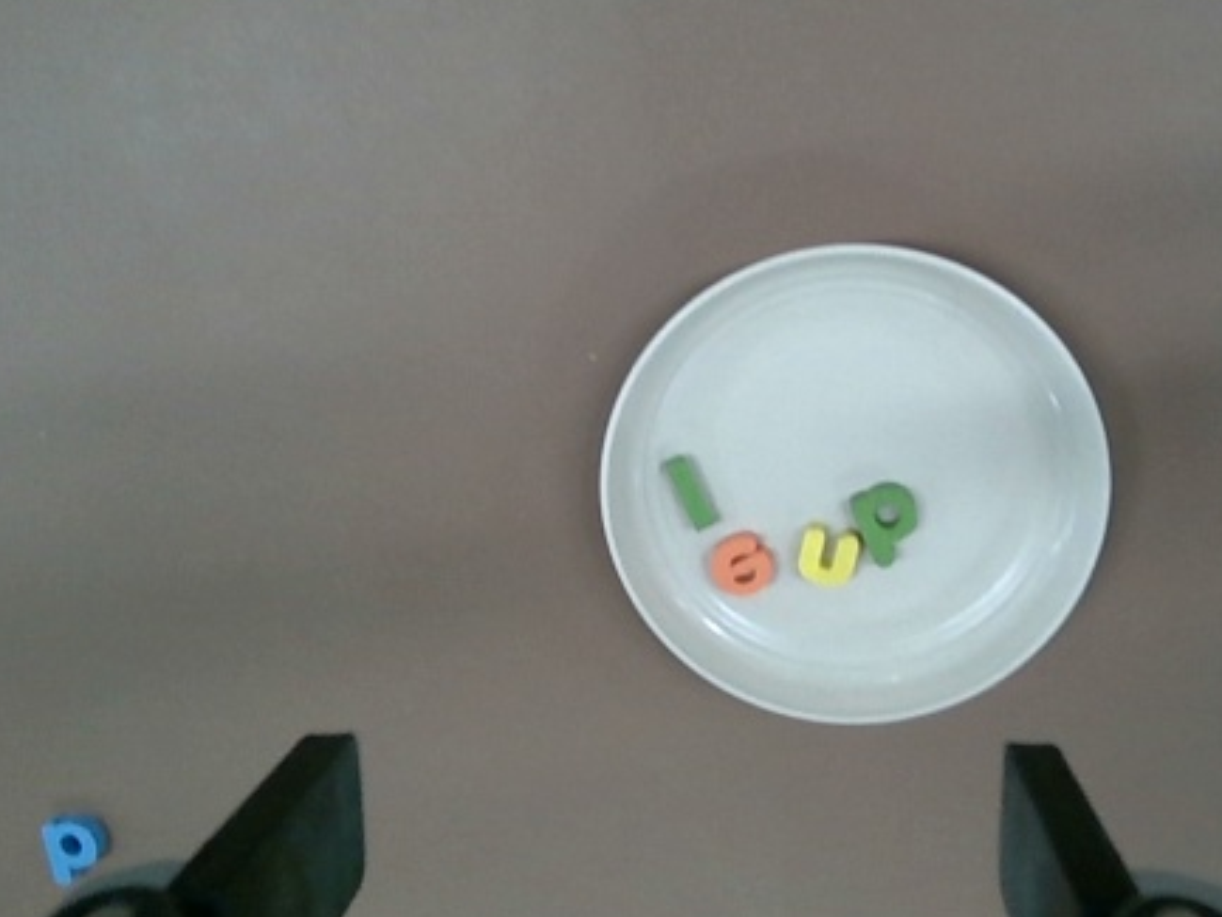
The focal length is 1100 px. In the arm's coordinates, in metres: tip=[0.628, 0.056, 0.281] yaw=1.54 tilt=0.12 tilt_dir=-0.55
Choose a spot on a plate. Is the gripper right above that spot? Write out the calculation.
Plate: at (833, 371)
Where the gripper would land: (772, 364)
Offset right in the picture ≈ 0.025 m
Offset up in the picture ≈ -0.002 m
Picture right, in the arm's axes = (cos(yaw), sin(yaw)) = (cos(1.54), sin(1.54)) = (0.031, 1.000)
Picture up, in the arm's axes = (-sin(yaw), cos(yaw)) = (-1.000, 0.031)
Move = offset right × picture right + offset up × picture up = 0.025 × (0.031, 1.000) + (-0.002) × (-1.000, 0.031) = (0.003, 0.025) m
Goal = tip + move = (0.628, 0.056) + (0.003, 0.025) = (0.631, 0.081) m
Distance to move = √(0.003² + 0.025²) = 0.025 m
Lined up (within 0.02 m)? 0.025 ≥ 0.02, so no
